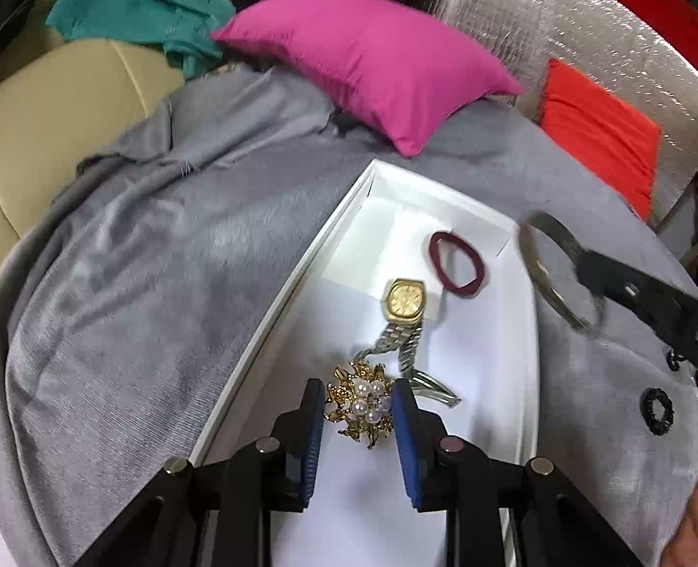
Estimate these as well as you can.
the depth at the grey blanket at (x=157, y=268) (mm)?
198
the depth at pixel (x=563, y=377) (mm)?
183
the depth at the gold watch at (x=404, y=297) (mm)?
177
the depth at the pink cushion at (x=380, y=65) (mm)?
273
